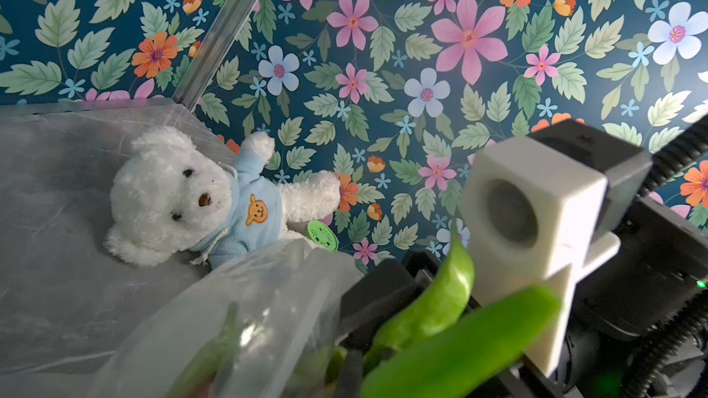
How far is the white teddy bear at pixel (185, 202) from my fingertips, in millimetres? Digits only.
317
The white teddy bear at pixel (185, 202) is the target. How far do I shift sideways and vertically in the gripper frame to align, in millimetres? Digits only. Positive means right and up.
(-205, -76)
